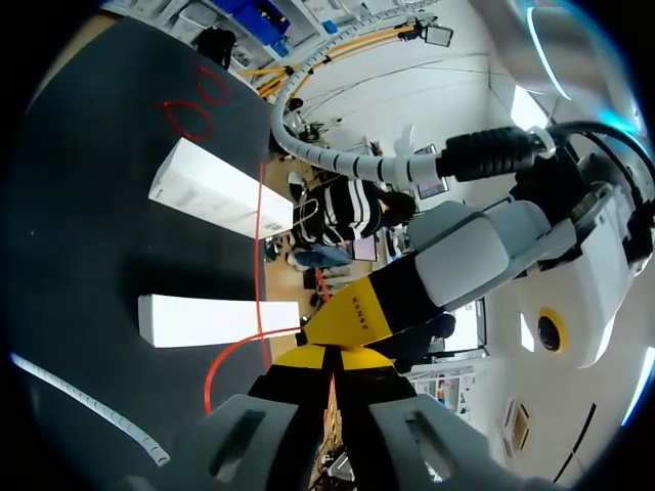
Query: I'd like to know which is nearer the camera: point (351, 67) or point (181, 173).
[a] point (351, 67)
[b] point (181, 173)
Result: b
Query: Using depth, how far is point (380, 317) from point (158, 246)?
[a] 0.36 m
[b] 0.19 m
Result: a
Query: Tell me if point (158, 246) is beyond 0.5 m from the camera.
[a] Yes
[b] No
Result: b
